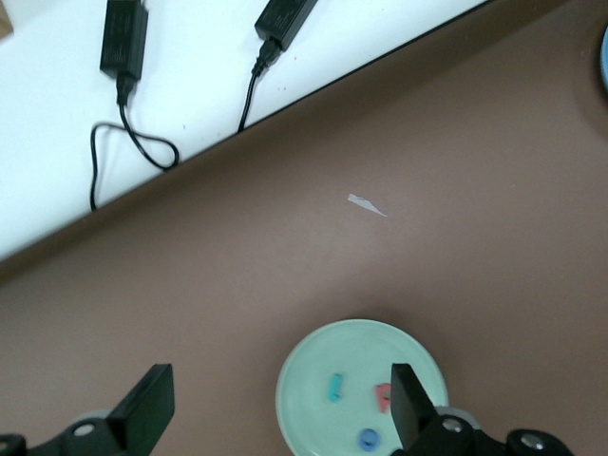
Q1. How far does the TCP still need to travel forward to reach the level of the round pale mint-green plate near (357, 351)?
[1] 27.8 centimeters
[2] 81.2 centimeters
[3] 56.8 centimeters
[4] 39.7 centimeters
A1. [1]

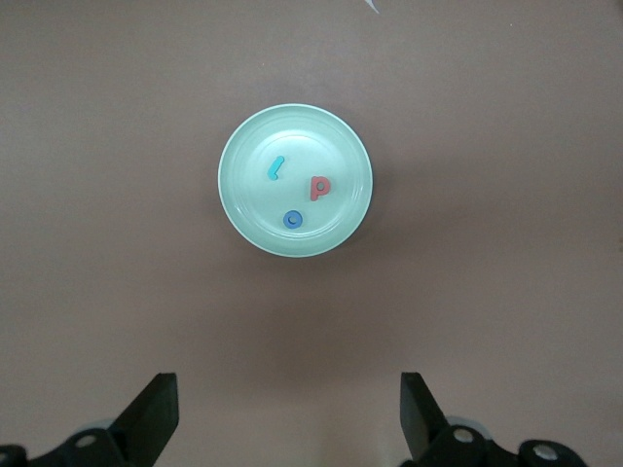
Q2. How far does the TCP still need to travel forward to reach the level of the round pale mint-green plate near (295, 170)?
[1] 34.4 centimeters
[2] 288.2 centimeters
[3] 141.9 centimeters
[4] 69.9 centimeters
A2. [1]

